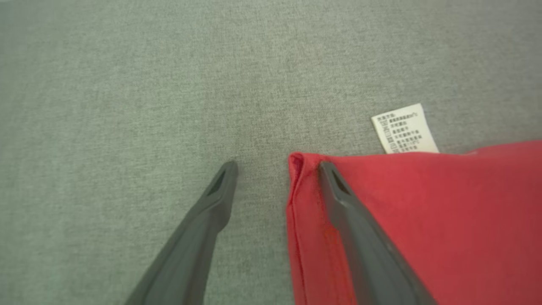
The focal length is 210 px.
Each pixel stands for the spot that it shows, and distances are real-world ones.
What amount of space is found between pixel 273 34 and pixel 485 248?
157 mm

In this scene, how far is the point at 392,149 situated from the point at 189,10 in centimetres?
15.4

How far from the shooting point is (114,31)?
133 millimetres

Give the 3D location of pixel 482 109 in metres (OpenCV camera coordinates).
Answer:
(0.119, -0.030, 0.110)

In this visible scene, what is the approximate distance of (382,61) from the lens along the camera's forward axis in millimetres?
119

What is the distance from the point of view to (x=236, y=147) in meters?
0.104

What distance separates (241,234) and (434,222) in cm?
8.9

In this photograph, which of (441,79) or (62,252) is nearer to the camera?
(62,252)

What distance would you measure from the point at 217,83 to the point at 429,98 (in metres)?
0.119

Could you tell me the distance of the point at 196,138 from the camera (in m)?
0.106

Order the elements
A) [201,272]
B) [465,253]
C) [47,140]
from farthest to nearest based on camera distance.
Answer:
[47,140]
[465,253]
[201,272]

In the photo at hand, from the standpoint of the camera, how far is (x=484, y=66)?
0.119 m

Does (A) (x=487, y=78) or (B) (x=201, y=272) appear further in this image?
(A) (x=487, y=78)

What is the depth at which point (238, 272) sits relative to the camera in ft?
0.296

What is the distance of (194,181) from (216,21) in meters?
0.105

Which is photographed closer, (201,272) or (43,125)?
(201,272)

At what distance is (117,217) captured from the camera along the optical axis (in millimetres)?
97

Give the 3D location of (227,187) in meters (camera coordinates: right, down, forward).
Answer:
(-0.019, 0.011, 0.089)

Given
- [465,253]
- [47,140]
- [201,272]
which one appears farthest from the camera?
[47,140]

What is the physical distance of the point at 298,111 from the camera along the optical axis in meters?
0.110

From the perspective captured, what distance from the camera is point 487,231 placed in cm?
9.1

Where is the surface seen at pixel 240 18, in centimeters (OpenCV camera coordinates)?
(-2.0, -9.3, 13.1)

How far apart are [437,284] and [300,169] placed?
0.257ft
